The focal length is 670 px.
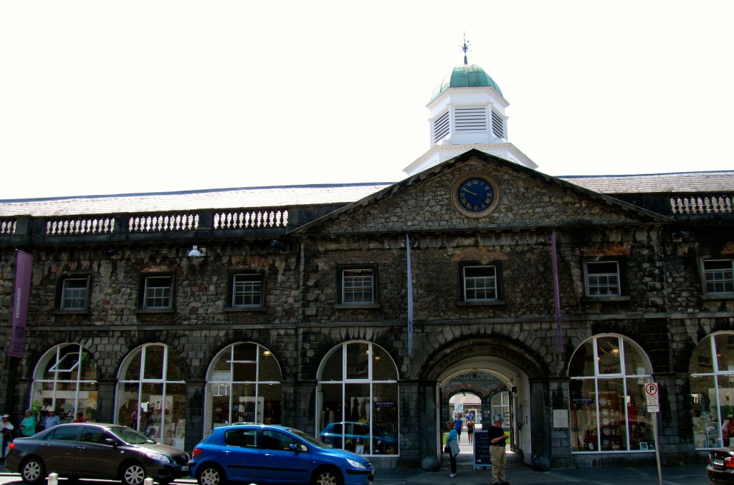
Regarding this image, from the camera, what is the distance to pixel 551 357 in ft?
67.7

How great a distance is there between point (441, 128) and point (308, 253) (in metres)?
15.0

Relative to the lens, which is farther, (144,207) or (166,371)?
(144,207)

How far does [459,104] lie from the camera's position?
33531 millimetres

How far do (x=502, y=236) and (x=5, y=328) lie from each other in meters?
17.3

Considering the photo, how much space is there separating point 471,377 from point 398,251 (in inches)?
1032

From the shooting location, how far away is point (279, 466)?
15289 mm

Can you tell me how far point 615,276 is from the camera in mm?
21359

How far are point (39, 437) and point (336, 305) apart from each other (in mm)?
9229

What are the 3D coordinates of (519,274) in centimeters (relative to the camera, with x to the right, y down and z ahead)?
(485, 100, 2136)

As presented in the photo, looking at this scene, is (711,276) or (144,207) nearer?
(711,276)

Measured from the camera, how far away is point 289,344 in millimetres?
21875

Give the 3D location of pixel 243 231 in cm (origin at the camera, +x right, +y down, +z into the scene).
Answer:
(-424, -37, 2298)

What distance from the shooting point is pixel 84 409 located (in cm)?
2280

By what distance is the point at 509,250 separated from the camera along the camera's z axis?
21562mm

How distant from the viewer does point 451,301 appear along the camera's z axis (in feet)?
70.1

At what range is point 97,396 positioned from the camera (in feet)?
74.3

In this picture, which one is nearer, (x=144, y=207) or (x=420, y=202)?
(x=420, y=202)

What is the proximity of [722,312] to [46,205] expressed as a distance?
1025 inches

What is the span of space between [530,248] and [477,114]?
1376 cm

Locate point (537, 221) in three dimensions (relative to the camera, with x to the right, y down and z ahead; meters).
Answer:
(5.50, -0.69, 21.59)
